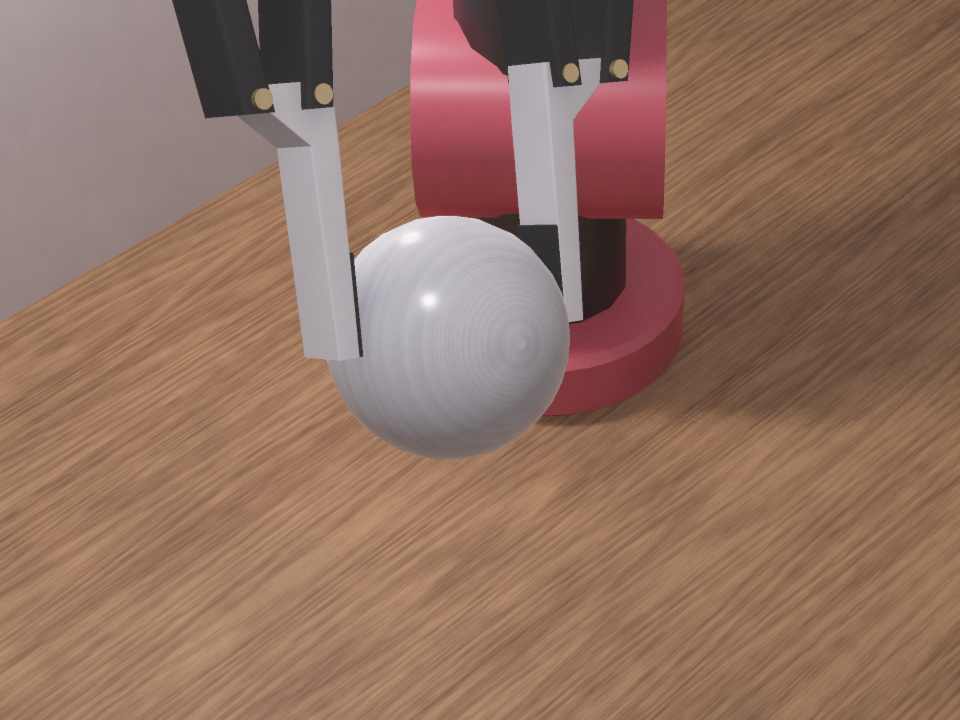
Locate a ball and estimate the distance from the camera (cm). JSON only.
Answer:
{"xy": [453, 339], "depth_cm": 47.6}

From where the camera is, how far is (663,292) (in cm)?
104.8

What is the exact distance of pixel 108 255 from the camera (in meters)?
1.140

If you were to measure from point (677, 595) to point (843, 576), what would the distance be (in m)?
0.074

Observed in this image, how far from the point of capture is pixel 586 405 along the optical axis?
102.8 cm

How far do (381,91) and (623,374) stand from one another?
29.8cm

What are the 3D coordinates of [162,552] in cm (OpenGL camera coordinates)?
(-14.3, -8.7, -97.4)

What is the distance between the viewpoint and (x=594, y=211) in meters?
0.984

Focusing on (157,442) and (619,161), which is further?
(157,442)

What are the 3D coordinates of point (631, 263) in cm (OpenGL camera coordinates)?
(7.5, 4.7, -106.6)

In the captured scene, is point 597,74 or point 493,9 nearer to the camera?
point 597,74

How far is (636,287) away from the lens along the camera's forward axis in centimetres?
105.2

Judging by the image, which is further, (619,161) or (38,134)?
(38,134)

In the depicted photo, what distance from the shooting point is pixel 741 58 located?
1.268 m

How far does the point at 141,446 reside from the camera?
102.9 cm

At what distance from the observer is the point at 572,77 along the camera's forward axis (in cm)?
50.8

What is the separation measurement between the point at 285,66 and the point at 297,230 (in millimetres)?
36

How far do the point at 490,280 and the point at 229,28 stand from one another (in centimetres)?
8.0
